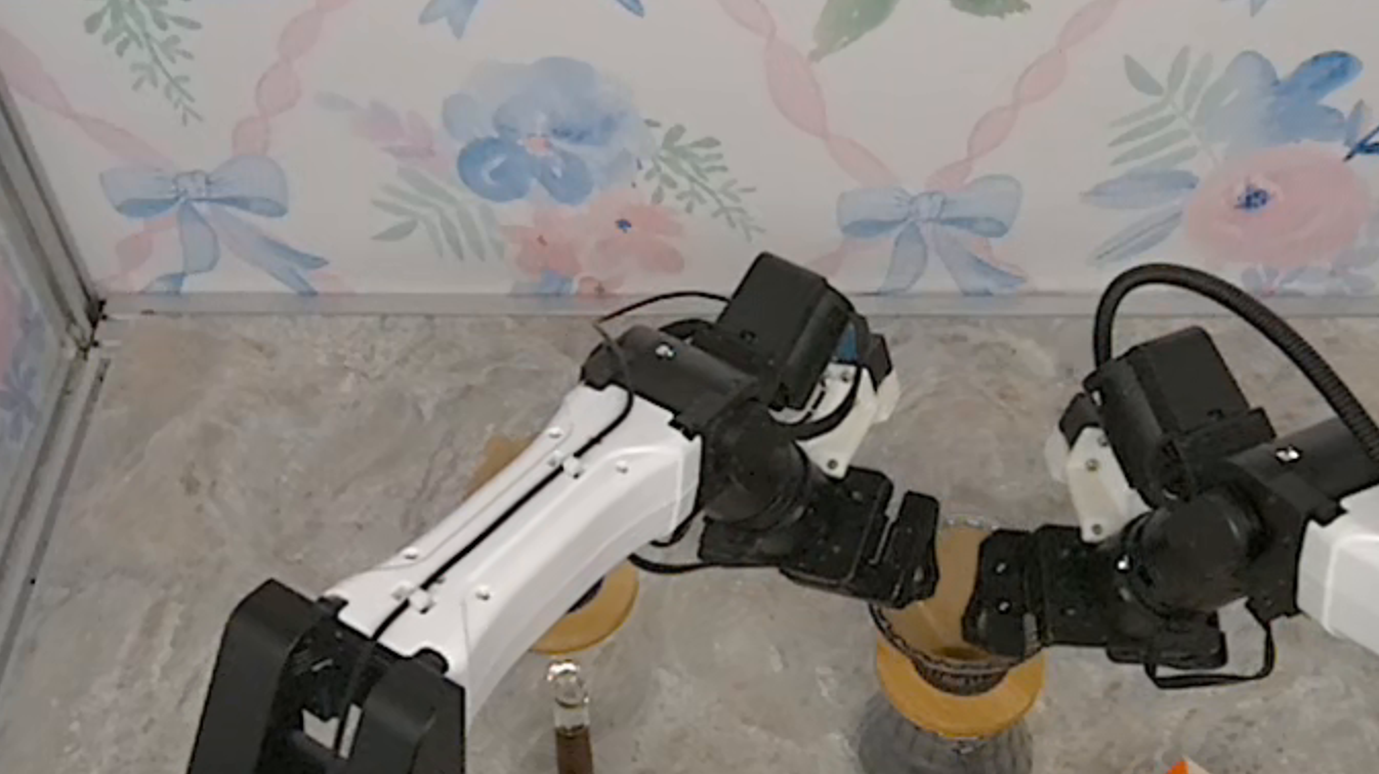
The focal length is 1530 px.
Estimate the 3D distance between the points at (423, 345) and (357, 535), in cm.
19.6
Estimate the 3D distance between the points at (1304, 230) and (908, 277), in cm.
32.1
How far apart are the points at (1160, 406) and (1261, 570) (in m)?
0.101
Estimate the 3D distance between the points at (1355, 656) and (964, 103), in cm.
63.4
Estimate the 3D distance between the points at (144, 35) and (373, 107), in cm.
16.6
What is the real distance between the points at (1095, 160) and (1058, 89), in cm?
7.6
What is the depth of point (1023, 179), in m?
1.206
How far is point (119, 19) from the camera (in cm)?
108.1
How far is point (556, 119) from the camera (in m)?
1.158
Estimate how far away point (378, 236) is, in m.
1.235
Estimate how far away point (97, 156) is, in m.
1.169
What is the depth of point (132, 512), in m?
1.114
